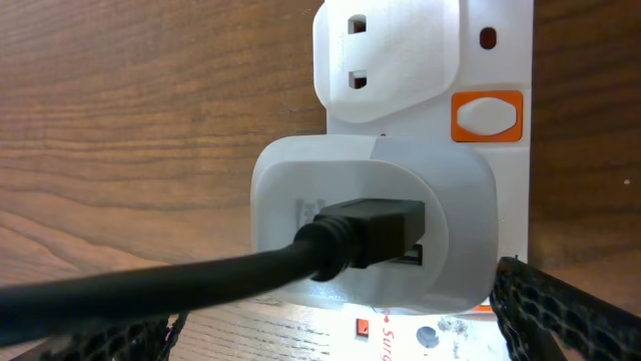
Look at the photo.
* **the white adapter located at x=424, y=60 fingertip range:** 78 millimetres
